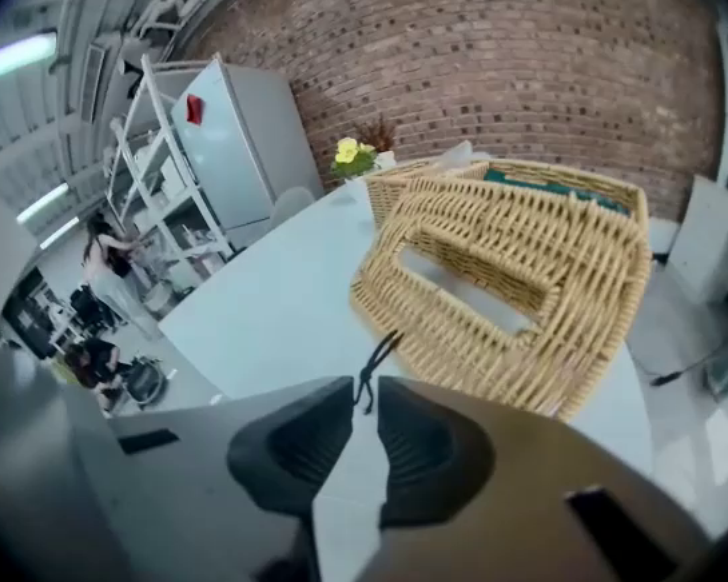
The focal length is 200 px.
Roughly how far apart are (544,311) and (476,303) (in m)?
0.089

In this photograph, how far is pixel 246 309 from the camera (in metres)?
0.257

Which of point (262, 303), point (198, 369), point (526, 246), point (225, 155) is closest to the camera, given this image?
point (526, 246)

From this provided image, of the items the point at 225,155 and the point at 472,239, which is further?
the point at 225,155

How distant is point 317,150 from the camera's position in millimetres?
1207

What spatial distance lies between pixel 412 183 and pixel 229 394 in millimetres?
264

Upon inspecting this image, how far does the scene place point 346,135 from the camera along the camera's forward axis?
1091 mm

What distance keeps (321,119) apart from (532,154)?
4.359 ft

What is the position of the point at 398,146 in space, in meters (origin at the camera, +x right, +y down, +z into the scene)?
(0.211, -0.884, 1.053)

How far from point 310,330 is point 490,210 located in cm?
18.7

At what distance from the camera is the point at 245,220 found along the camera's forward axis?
1.047m

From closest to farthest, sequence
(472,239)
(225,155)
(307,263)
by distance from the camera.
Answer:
(472,239)
(307,263)
(225,155)

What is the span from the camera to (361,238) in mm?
330

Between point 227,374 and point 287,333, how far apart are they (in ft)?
0.249

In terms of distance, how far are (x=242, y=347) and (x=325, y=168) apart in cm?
144.1

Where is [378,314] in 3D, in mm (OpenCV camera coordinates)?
(12, 19, 162)

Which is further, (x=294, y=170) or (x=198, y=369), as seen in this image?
(x=294, y=170)

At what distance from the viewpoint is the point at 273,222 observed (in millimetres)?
918

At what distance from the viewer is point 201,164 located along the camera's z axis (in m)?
0.852

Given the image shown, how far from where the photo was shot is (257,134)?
762 mm

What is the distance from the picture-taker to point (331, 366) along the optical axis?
0.537ft

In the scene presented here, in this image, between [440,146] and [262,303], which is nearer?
[262,303]

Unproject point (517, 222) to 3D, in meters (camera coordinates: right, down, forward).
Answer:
(0.092, -0.040, 0.100)
